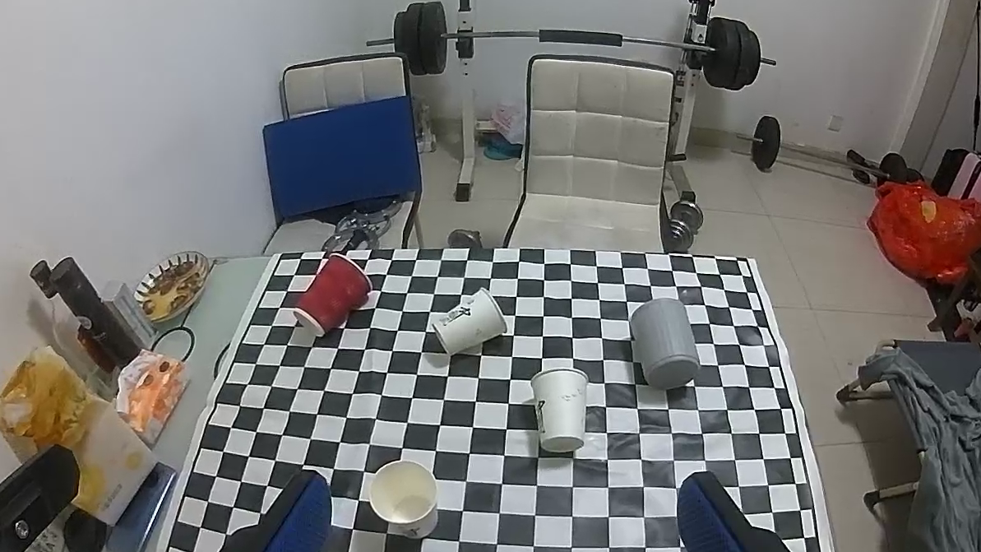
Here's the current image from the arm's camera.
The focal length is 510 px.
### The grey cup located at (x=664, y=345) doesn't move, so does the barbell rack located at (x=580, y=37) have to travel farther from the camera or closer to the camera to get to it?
closer

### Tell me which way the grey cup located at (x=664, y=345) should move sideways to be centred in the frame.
left

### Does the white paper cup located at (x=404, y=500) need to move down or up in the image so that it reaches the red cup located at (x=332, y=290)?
up

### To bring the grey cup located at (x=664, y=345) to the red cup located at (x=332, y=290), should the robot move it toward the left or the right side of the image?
left

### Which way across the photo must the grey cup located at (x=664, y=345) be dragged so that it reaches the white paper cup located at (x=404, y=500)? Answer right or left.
left

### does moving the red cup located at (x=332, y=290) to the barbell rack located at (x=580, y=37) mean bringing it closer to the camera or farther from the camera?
farther

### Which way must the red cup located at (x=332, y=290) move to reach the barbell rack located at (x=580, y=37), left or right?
right

